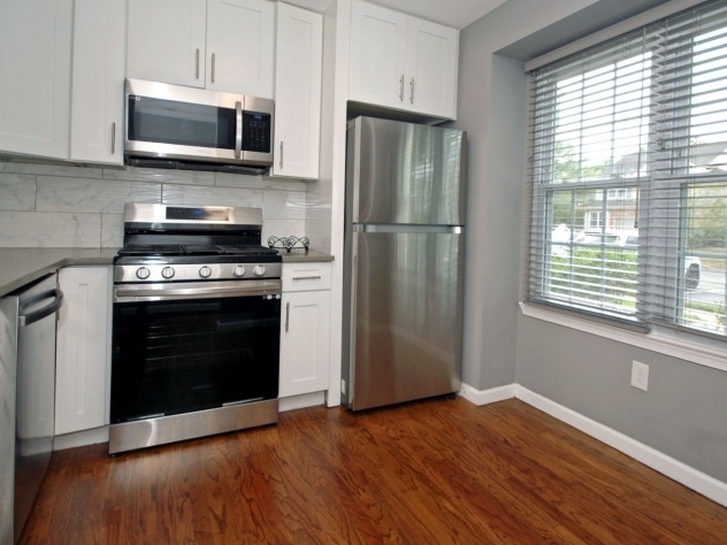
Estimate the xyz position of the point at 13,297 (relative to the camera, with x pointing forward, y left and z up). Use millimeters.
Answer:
(1434, 1040, -71)

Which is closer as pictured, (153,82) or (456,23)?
(153,82)

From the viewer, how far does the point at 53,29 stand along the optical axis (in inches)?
86.6

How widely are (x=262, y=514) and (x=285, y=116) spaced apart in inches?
81.6

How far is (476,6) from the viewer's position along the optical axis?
2.58m

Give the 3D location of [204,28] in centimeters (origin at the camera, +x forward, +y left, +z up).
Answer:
(250, 86, 134)

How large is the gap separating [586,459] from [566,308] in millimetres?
805

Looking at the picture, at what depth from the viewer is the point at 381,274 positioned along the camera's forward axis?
2.60m

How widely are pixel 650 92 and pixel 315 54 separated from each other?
73.8 inches

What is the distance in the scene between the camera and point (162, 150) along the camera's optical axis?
7.87 feet

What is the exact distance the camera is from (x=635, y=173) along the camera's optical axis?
212 centimetres

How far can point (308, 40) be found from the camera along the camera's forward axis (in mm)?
2726

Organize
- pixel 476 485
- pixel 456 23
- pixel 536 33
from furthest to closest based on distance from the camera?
1. pixel 456 23
2. pixel 536 33
3. pixel 476 485

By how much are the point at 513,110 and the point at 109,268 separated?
2414 millimetres

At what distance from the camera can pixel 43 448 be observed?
1841 mm

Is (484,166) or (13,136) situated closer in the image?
(13,136)

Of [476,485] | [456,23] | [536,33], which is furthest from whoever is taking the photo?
[456,23]

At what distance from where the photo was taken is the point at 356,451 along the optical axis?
223cm

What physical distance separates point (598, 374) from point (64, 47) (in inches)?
124

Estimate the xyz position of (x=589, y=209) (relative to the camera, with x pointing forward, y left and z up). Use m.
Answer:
(2.40, -1.26, 0.35)

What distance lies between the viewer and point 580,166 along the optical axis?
95.8 inches

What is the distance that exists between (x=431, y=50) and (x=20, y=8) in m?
2.12

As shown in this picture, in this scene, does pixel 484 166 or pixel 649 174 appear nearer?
pixel 649 174
